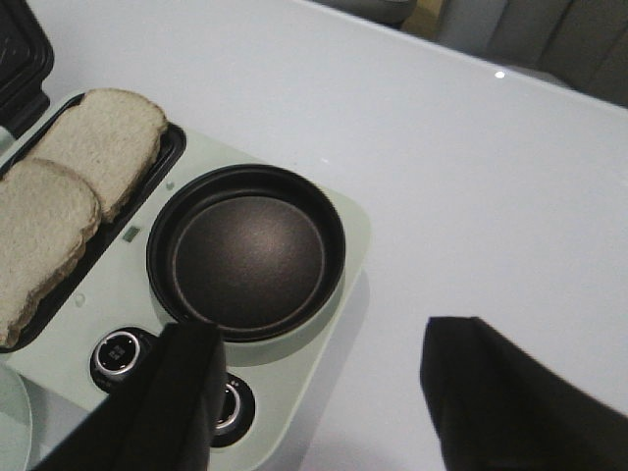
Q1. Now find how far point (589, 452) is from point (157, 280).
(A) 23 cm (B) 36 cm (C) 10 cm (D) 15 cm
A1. B

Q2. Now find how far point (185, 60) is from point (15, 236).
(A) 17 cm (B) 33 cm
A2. B

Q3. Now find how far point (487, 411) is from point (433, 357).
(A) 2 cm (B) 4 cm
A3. A

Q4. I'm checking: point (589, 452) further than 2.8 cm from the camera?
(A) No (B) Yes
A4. B

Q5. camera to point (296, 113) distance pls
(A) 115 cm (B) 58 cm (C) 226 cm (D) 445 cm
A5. B

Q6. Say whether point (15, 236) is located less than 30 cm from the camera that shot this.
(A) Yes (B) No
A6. B

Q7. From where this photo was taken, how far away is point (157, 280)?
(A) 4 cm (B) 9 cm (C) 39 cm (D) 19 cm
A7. C

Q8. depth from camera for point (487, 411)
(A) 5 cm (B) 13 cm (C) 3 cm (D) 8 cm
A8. D

